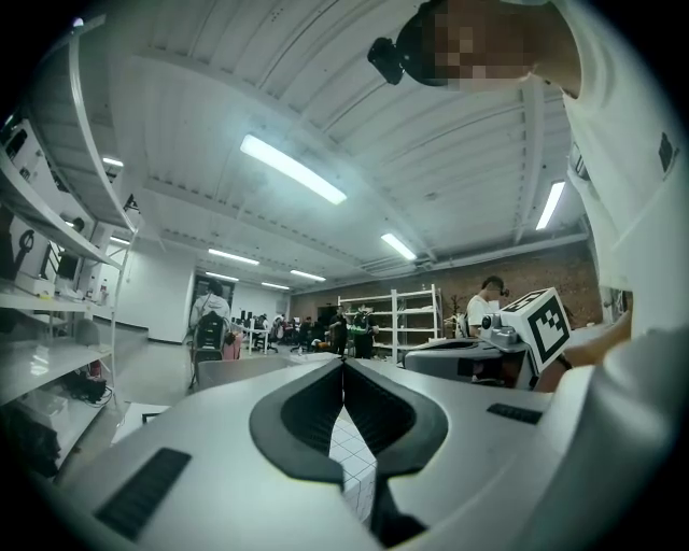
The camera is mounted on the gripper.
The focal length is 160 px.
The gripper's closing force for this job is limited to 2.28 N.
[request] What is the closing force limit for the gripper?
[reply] The closing force limit is 2.28 N.
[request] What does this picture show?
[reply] It is a wide fisheye view over a gripper with dark jaws, looking out into a large workroom with shelves, ceiling lights and several people.
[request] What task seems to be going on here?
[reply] Unclear; perhaps handling or testing a gripper
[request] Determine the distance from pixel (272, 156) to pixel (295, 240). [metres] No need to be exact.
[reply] ~2.1 m
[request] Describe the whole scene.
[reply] A pale gripper body with dark ridged jaws fills the bottom of the view, and a person in a white top leans in at the upper right with their face blurred out. Behind them is a large room with long ceiling lights, white shelving, a brick wall and other people in the background. A white cube with black square markers sits to the right.
